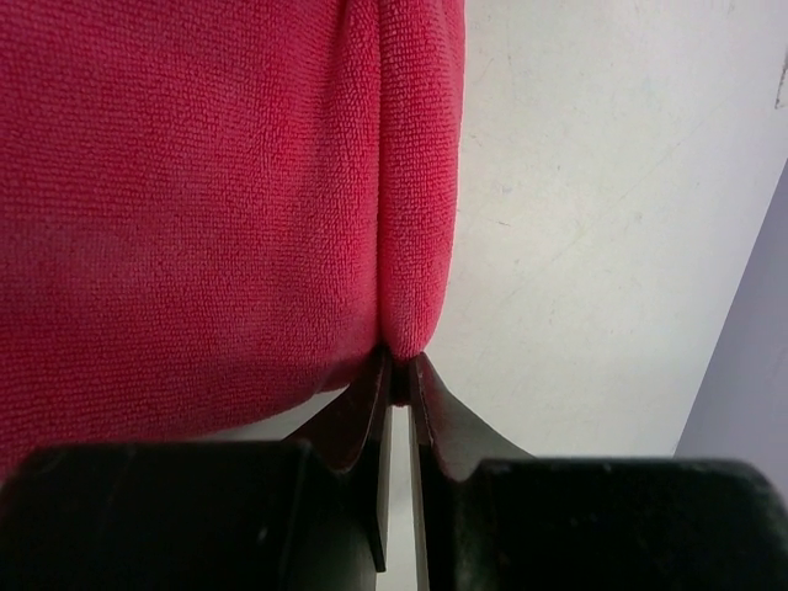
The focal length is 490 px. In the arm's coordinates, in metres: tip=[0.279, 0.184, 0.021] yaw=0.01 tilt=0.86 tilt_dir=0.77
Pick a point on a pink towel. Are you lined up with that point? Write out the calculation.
Pink towel: at (228, 172)
Where the gripper would land if lowered vertically: (381, 352)
Gap right in the image ≈ -0.045 m
Gap up in the image ≈ 0.057 m
Image right, in the arm's axes = (cos(yaw), sin(yaw)) = (cos(0.01), sin(0.01)) = (1.000, 0.010)
Image up, in the arm's axes = (-sin(yaw), cos(yaw)) = (-0.010, 1.000)
Move = gap right * image right + gap up * image up = -0.045 * (1.000, 0.010) + 0.057 * (-0.010, 1.000) = (-0.046, 0.057) m
Target = tip + move = (0.279, 0.184) + (-0.046, 0.057) = (0.233, 0.241) m
Distance to move = sqrt((-0.046)^2 + 0.057^2) = 0.073 m
Lined up (within 0.02 m)? 0.073 >= 0.02, so no
